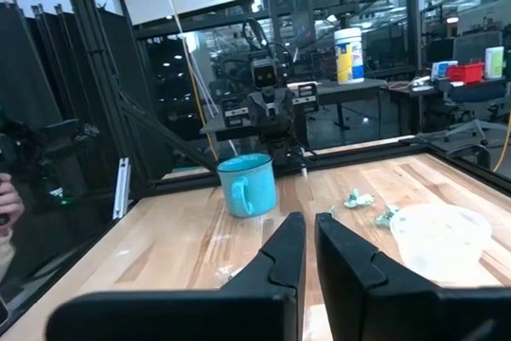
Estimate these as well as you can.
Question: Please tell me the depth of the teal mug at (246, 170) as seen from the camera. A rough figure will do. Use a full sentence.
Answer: The distance from the camera to the teal mug at (246, 170) is 0.53 metres.

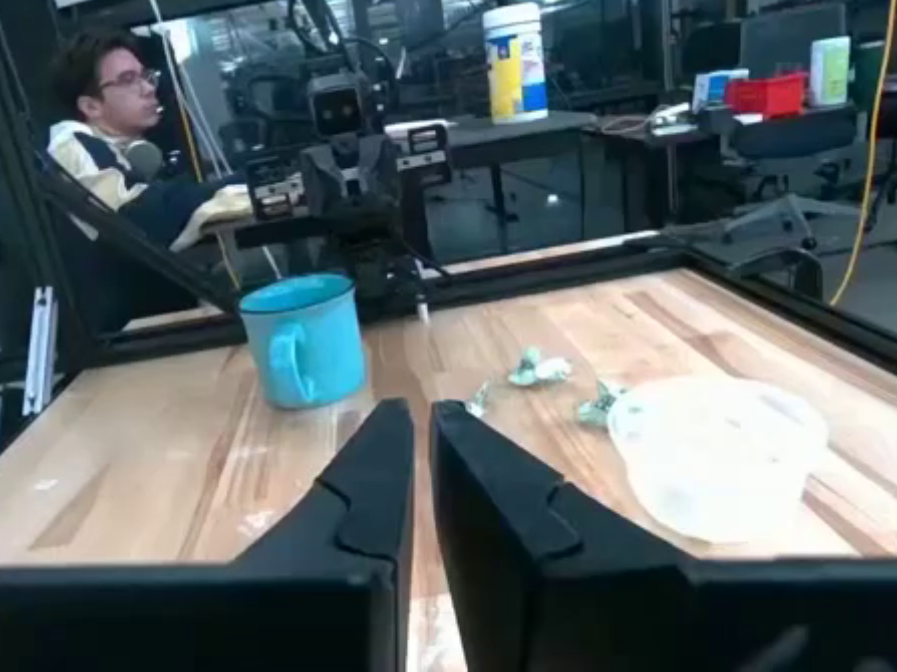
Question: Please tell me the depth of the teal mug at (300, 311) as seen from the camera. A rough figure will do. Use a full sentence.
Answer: The distance from the camera to the teal mug at (300, 311) is 0.53 metres.

